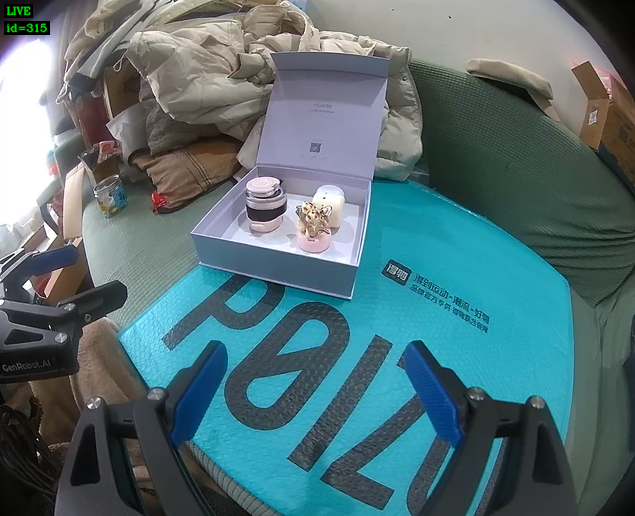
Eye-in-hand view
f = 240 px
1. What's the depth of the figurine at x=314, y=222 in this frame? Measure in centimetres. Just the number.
32.0
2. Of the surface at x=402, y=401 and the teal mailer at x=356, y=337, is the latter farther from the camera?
Yes.
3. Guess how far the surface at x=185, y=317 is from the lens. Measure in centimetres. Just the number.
27.3
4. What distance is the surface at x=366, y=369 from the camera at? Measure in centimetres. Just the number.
24.9
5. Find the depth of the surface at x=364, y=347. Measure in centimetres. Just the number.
26.6
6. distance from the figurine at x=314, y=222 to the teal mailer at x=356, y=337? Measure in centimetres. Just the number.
15.7
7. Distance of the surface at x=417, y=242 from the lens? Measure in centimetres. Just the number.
38.6
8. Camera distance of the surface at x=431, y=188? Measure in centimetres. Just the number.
53.2
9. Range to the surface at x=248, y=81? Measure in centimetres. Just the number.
38.6
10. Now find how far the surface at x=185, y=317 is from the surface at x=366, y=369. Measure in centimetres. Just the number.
22.5
